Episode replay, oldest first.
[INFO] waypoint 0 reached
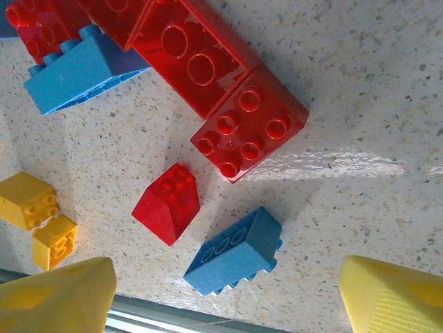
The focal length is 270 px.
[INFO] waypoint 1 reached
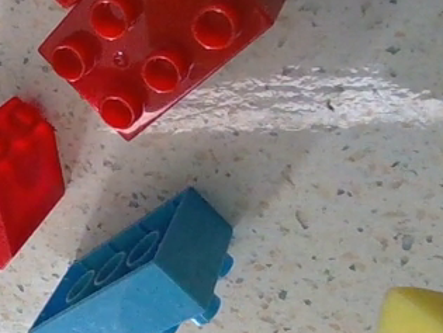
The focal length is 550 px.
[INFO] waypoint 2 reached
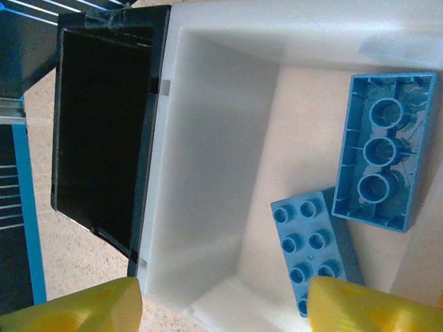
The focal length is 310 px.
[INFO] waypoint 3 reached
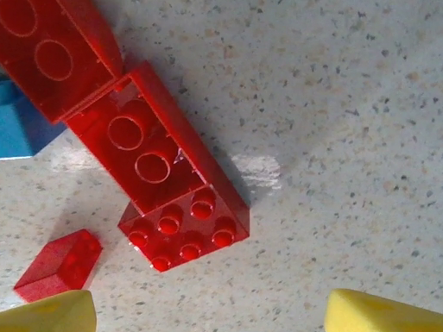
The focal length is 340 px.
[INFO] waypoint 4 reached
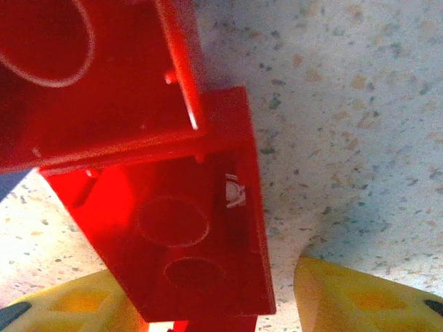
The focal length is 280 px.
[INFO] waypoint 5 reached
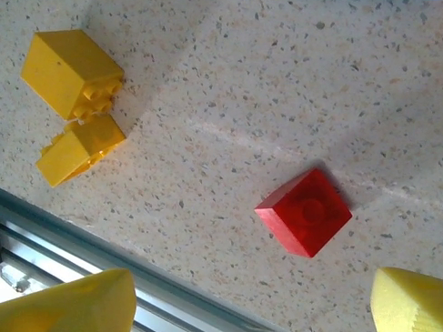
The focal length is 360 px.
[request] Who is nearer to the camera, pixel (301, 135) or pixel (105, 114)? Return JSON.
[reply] {"answer": "pixel (301, 135)"}
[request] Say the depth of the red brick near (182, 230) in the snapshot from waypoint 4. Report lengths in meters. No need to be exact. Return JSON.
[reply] {"answer_m": 0.05}
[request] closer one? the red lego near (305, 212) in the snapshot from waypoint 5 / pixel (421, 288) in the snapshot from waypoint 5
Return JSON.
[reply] {"answer": "pixel (421, 288) in the snapshot from waypoint 5"}
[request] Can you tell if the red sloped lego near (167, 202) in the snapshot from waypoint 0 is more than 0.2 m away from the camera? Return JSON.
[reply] {"answer": false}
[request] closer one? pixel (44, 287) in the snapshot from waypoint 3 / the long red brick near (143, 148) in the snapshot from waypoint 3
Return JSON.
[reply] {"answer": "long red brick near (143, 148) in the snapshot from waypoint 3"}
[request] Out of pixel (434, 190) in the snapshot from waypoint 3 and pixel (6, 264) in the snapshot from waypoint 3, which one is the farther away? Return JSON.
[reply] {"answer": "pixel (6, 264) in the snapshot from waypoint 3"}
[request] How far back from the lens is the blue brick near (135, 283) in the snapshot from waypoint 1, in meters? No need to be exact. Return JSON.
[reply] {"answer_m": 0.14}
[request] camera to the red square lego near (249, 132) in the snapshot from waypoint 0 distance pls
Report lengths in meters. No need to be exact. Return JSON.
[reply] {"answer_m": 0.12}
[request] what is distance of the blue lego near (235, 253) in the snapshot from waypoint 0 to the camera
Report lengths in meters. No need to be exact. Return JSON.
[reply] {"answer_m": 0.15}
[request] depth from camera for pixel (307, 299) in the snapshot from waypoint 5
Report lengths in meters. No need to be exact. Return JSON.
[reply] {"answer_m": 0.22}
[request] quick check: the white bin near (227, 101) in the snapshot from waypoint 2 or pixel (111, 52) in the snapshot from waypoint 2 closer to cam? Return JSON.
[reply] {"answer": "white bin near (227, 101) in the snapshot from waypoint 2"}
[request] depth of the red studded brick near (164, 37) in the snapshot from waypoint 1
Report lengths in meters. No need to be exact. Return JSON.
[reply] {"answer_m": 0.11}
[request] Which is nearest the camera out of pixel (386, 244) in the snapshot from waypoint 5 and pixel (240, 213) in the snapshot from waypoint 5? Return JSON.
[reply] {"answer": "pixel (386, 244) in the snapshot from waypoint 5"}
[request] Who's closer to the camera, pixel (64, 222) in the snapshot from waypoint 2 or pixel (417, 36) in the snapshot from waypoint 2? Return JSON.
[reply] {"answer": "pixel (417, 36) in the snapshot from waypoint 2"}
